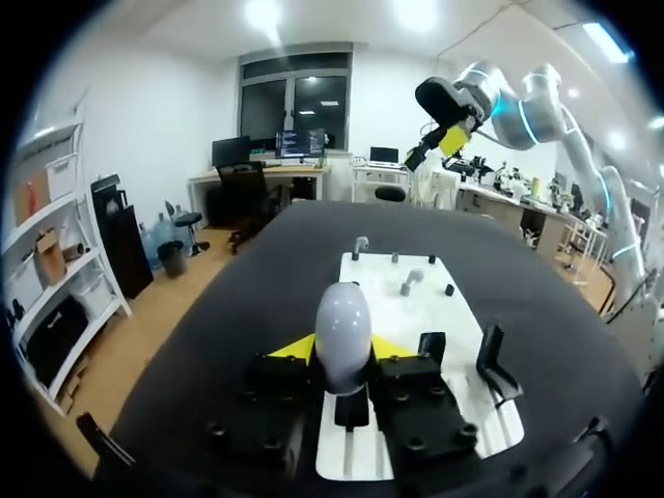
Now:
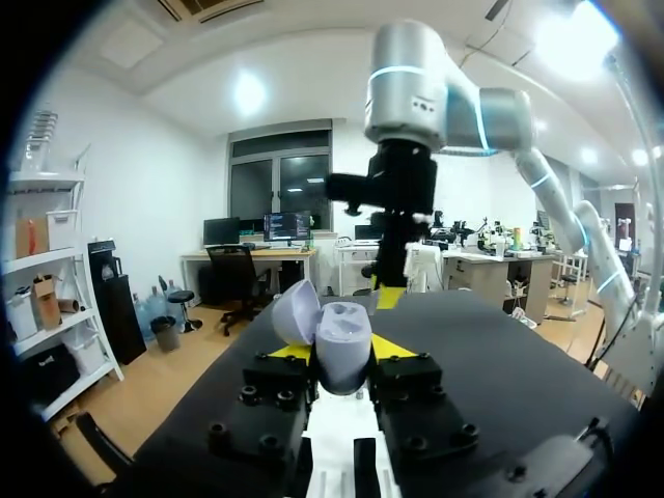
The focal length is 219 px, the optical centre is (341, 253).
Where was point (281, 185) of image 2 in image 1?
[295, 104]
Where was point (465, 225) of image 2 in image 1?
[484, 162]
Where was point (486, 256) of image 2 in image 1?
[503, 196]
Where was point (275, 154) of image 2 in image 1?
[290, 74]
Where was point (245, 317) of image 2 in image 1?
[253, 235]
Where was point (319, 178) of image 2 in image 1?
[334, 101]
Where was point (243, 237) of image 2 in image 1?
[253, 155]
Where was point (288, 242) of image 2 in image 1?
[301, 159]
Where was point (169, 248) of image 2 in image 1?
[176, 172]
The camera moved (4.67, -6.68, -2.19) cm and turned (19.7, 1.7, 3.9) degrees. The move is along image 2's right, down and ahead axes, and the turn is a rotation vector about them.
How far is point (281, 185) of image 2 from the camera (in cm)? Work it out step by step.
In image 1: (295, 104)
Lens distortion: too large to triangulate
Depth ≈ 297.0 cm
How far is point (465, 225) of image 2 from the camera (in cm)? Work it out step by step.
In image 1: (484, 162)
Lens distortion: too large to triangulate
Depth ≈ 173.9 cm
